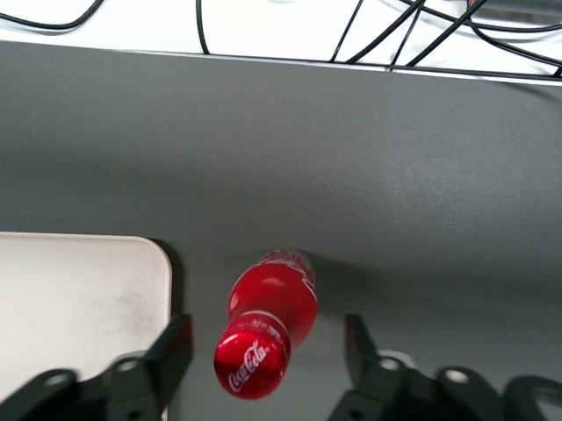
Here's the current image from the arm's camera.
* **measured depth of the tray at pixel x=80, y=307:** 30 cm
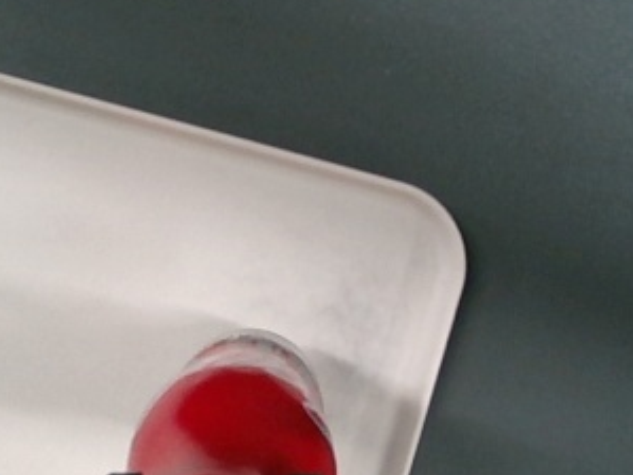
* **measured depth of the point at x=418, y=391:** 34 cm
